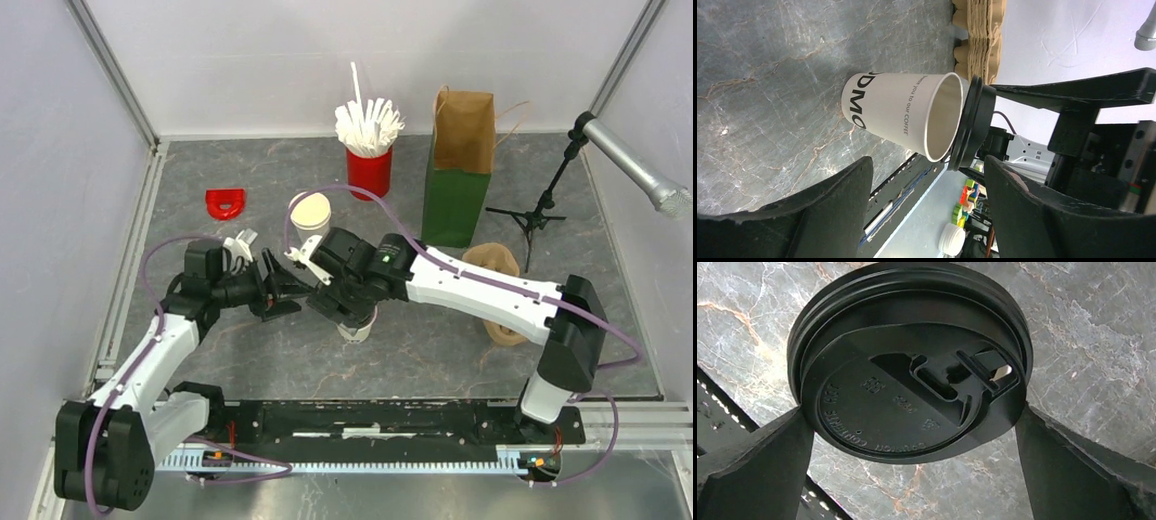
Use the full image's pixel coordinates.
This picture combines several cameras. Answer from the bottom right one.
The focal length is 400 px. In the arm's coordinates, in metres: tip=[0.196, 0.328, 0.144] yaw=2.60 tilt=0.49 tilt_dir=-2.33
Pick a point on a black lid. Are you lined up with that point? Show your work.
Black lid: at (912, 386)
Going straight down, the gripper lands at: (914, 413)
Gap right in the image ≈ -0.002 m
Gap up in the image ≈ 0.019 m
Image right, in the arm's axes = (cos(yaw), sin(yaw)) = (cos(2.60), sin(2.60)) = (-0.857, 0.516)
Image up, in the arm's axes = (-sin(yaw), cos(yaw)) = (-0.516, -0.857)
Move = gap right × image right + gap up × image up = -0.002 × (-0.857, 0.516) + 0.019 × (-0.516, -0.857) = (-0.008, -0.017) m
New position = tip + move = (0.196, 0.328) + (-0.008, -0.017) = (0.188, 0.311) m
Distance to move = √((-0.008)² + (-0.017)²) = 0.019 m
Lined up (within 0.02 m)? 0.019 < 0.02, so yes
